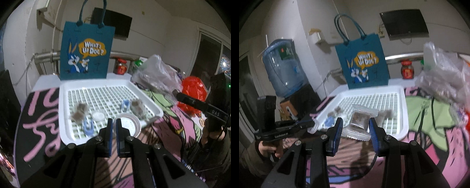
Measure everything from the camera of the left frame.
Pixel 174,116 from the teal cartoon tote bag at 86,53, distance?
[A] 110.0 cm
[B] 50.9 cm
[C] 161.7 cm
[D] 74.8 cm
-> B
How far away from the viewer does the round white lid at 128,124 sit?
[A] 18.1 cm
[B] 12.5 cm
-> B
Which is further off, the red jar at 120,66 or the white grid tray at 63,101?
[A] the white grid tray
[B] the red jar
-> B
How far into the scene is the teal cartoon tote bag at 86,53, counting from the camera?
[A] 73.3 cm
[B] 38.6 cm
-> B
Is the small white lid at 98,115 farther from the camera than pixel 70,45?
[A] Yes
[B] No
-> B
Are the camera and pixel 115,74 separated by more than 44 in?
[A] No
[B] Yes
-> A
